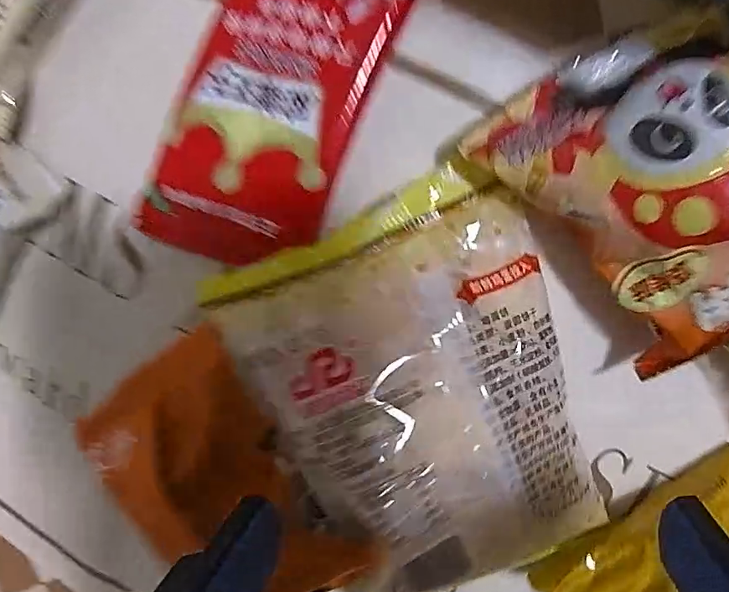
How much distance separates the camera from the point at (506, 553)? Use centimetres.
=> 15.4
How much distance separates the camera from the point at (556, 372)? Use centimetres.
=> 15.5
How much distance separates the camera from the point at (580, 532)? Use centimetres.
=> 15.8
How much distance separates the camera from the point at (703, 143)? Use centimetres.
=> 11.0
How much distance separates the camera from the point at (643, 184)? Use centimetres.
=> 12.0
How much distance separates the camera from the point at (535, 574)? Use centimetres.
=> 16.3
